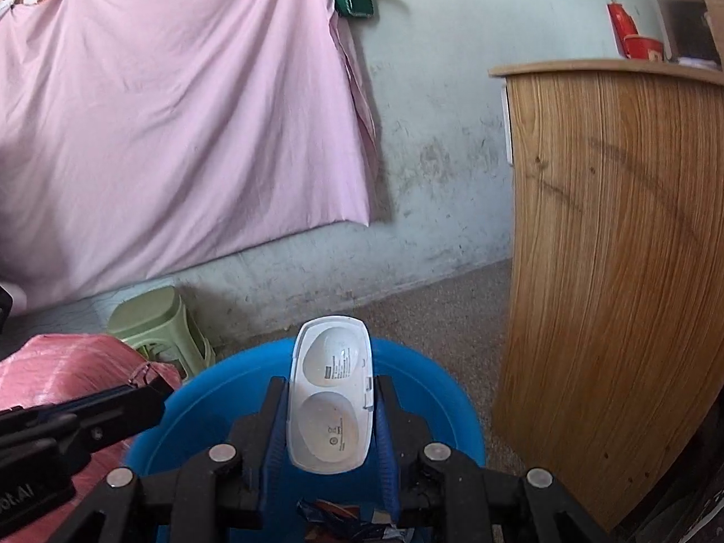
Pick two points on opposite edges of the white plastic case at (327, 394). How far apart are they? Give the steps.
Real span: about 2.7 cm
Edges: (289, 394), (374, 396)
Apparent span = sqrt((374 - 289)^2 + (396 - 394)^2) = 85 px
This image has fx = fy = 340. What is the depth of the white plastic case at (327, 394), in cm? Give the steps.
Depth = focal length * real span / apparent span = 340 * 2.7 / 85 = 10.8 cm
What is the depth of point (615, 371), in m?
0.316
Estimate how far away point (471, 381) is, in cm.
83.6
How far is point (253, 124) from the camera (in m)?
0.852
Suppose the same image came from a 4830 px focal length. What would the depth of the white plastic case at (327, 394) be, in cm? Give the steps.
Depth = focal length * real span / apparent span = 4830 * 2.7 / 85 = 153.4 cm
